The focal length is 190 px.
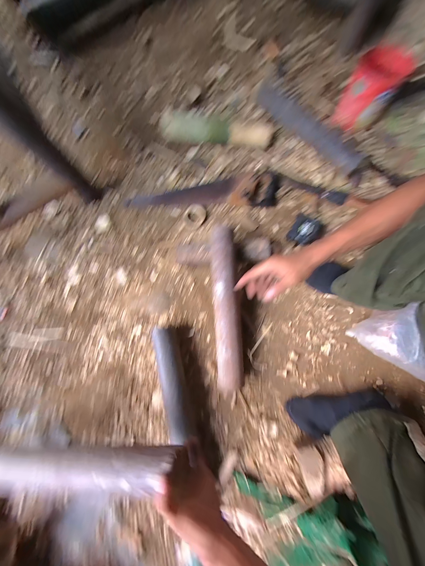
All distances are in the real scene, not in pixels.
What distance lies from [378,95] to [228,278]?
692mm

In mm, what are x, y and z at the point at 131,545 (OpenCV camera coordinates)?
(-191, 623, 445)

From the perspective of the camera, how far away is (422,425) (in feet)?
1.616

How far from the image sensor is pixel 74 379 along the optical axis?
52.5 centimetres

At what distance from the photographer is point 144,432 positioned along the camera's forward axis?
1.673 ft

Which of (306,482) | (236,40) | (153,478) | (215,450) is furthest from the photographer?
(236,40)

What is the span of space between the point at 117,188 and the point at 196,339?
1.921 feet

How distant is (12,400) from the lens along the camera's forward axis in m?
0.523

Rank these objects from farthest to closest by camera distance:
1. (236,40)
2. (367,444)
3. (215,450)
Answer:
(236,40) > (215,450) > (367,444)

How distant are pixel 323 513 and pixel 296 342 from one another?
34.6 cm

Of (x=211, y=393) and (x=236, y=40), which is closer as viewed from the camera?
(x=211, y=393)

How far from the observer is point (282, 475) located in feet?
1.557

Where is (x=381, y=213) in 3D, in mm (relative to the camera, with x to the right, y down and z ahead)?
(285, -117, 317)

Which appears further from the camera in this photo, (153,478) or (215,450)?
(215,450)

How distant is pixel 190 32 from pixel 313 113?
2.318 feet

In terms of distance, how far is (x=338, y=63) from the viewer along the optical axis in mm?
667

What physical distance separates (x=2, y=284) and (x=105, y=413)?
51.5cm

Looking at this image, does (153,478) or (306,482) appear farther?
(306,482)

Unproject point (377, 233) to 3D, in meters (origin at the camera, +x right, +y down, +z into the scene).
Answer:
(0.287, -0.087, 0.327)

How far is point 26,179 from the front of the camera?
27.83 inches

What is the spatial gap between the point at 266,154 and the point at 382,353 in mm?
676

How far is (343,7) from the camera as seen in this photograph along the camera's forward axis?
2.298ft

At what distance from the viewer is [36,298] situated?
1.925 feet
